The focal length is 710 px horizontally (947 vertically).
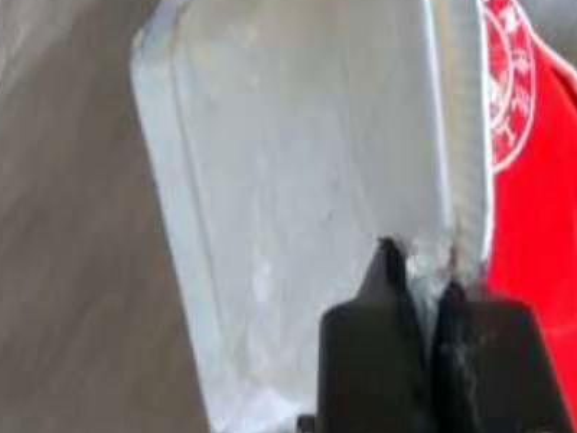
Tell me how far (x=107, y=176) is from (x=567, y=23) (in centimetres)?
19.7

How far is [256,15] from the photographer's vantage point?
0.150 metres

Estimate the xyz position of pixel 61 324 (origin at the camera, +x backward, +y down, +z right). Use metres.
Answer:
(-0.252, 0.029, -0.079)

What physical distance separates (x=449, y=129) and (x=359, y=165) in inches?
0.90

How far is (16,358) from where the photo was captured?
246 mm

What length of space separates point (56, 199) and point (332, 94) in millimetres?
163

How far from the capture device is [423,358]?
0.110m

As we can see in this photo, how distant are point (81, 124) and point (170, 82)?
0.487 feet

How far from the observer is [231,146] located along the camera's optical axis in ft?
0.509

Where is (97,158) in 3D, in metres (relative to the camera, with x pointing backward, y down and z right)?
(-0.283, -0.016, -0.073)

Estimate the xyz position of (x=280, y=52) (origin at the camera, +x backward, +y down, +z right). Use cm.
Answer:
(-14.9, -2.5, -0.1)

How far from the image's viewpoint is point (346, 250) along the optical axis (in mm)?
144

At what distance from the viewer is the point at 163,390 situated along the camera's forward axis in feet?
0.783

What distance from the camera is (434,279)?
0.122 metres

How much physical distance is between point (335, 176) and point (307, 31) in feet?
0.074

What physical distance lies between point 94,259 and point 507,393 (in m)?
0.194

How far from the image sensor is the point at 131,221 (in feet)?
0.886

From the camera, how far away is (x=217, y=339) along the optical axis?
0.159m
